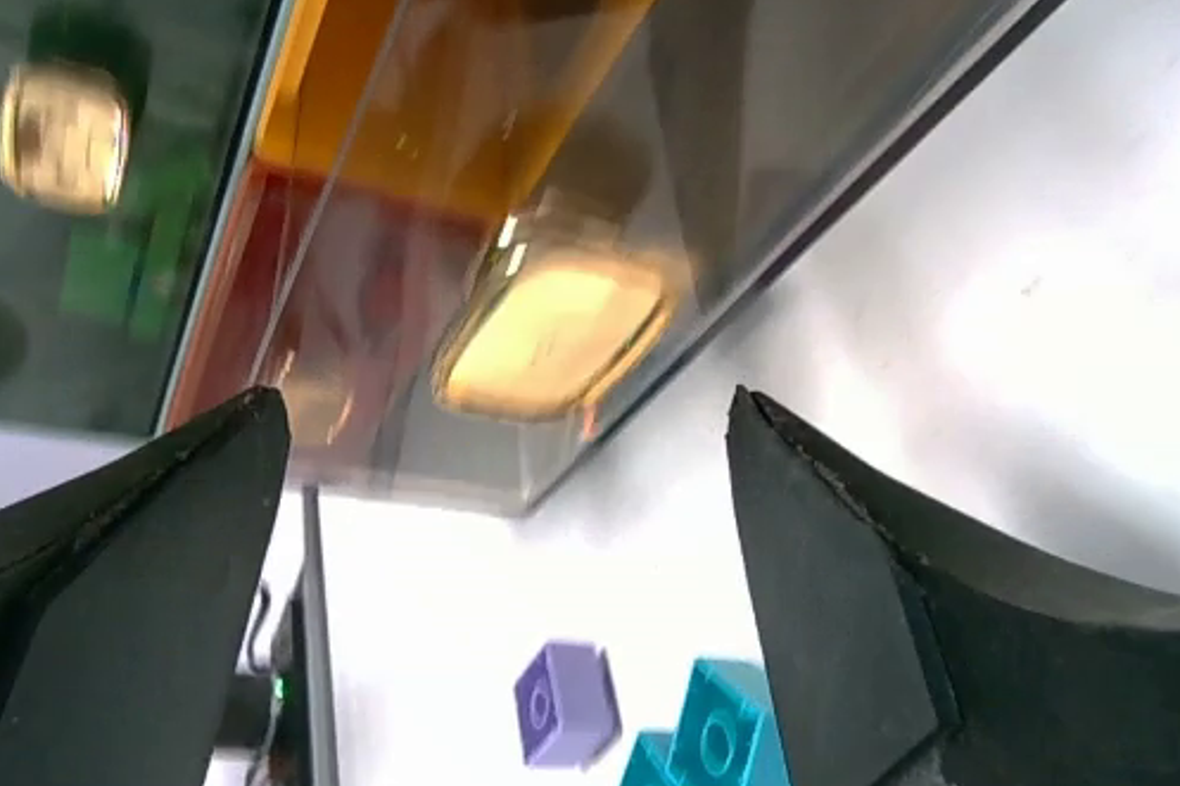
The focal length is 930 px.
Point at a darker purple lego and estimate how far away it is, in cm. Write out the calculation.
Position in the image: (563, 692)
Edge pixels: (567, 642), (567, 765)
Size in the image = 765 - 642 = 123 px
Physical size ≈ 4.0 cm
Distance = focal length * physical size / size in the image = 930 * 4.0 / 123 = 30.2 cm
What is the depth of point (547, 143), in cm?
23.4
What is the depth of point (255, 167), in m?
0.233
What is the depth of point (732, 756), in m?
0.224
